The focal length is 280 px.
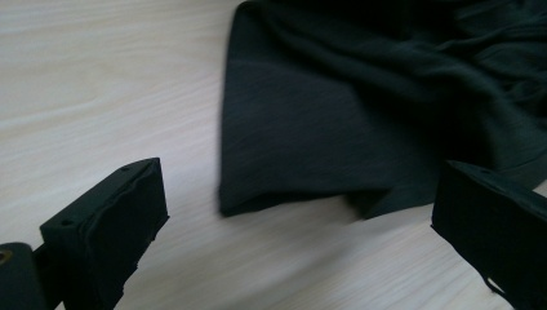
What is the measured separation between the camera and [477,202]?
75mm

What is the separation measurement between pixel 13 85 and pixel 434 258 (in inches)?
8.99

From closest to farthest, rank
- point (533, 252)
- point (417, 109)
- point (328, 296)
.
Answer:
point (533, 252) < point (328, 296) < point (417, 109)

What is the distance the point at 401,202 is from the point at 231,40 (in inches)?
5.41

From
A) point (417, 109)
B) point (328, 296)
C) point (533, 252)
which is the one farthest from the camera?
point (417, 109)

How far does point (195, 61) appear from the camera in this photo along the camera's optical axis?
0.169m

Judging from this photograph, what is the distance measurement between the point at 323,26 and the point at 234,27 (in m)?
0.058

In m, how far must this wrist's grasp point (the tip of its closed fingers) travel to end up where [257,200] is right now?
0.031

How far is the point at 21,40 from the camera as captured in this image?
0.156 meters

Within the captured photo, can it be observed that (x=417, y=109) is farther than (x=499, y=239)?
Yes

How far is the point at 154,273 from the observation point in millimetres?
115

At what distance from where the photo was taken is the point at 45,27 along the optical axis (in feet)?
0.532

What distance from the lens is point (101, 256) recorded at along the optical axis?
2.31 inches

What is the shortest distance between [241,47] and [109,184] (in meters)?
0.134

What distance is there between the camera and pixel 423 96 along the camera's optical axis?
166mm

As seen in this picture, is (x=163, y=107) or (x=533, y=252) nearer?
(x=533, y=252)

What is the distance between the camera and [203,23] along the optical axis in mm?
183

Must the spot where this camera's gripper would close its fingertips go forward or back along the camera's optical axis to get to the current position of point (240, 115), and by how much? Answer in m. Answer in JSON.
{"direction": "forward", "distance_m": 0.040}

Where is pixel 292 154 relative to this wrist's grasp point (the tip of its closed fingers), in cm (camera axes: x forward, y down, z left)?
(2.8, -0.8, 0.0)

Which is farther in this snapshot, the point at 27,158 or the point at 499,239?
the point at 27,158

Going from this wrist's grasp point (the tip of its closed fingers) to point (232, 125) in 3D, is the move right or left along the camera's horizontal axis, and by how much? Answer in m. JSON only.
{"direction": "left", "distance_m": 0.031}

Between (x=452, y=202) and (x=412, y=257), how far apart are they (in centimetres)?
6.3

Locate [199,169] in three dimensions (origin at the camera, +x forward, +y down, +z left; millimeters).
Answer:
(140, 7, 37)

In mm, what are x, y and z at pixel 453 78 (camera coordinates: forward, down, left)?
(167, -46, -108)

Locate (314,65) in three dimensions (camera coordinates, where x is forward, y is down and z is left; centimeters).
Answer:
(18.0, -5.8, -2.6)

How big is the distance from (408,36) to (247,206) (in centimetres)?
16.2

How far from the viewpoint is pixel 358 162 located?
0.145 meters
